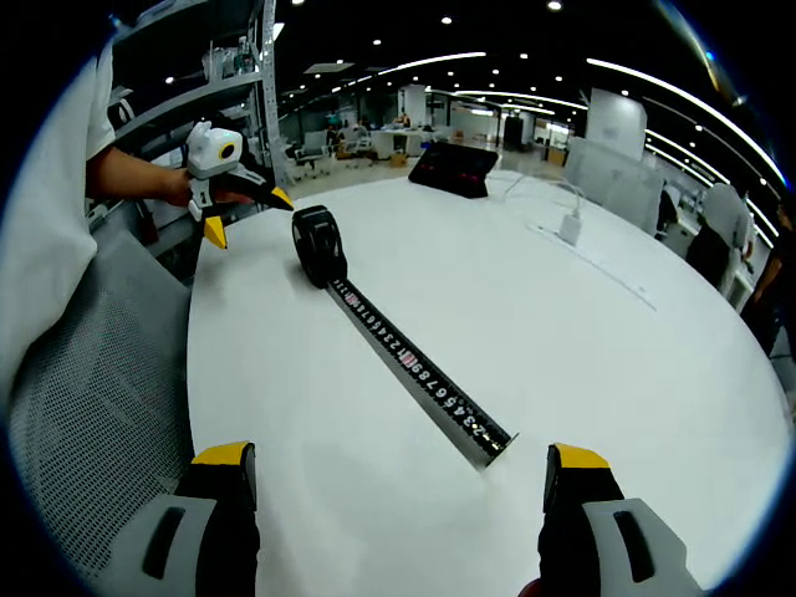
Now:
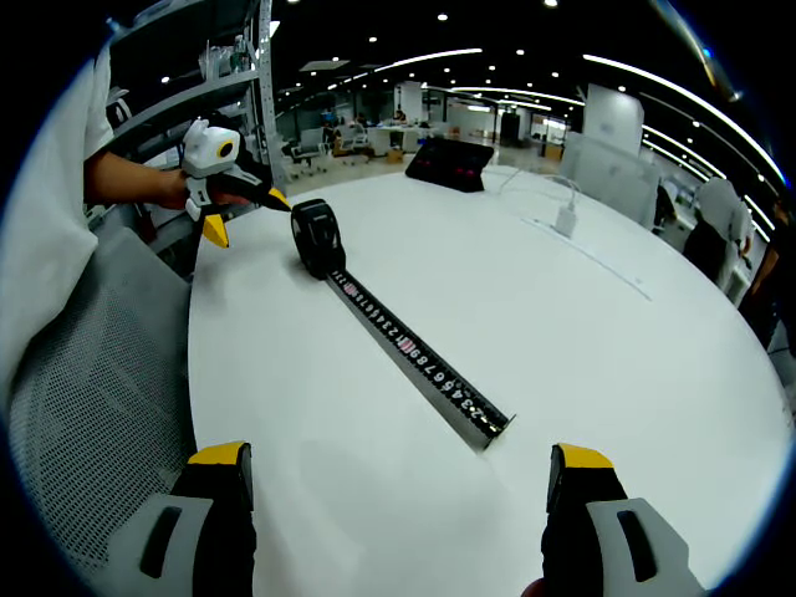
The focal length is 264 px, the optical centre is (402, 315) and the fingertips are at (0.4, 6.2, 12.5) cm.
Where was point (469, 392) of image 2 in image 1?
[471, 409]
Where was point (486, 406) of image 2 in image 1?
[489, 423]
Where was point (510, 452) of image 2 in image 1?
[511, 467]
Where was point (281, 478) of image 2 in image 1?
[281, 478]
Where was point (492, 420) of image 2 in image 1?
[494, 437]
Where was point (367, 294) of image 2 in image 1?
[368, 304]
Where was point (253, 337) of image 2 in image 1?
[252, 343]
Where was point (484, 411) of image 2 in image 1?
[486, 428]
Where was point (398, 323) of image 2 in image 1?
[400, 336]
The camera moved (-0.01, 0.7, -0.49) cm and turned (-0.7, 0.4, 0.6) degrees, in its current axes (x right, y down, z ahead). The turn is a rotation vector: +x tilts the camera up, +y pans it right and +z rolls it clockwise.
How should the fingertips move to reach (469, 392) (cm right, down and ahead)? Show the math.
Match in image 1: (471, 409)
Lens distortion: too large to triangulate
Depth by eye: about 17.6 cm
Right of the camera: about 4.8 cm
Down from the camera: about 5.4 cm
From the fingertips = (right, down, depth) - fingertips = (4.8, 5.4, 17.6) - (0.4, 6.2, 12.5) = (4.4, -0.8, 5.1) cm
Would the fingertips close on that exact spot? no
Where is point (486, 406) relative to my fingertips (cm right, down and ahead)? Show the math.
Match in image 1: (489, 423)
Lens distortion: too large to triangulate
Depth by eye: about 16.6 cm
Right of the camera: about 5.8 cm
Down from the camera: about 6.2 cm
From the fingertips = (right, down, depth) - fingertips = (5.8, 6.2, 16.6) - (0.4, 6.2, 12.5) = (5.4, 0.0, 4.1) cm
Would the fingertips close on that exact spot? no
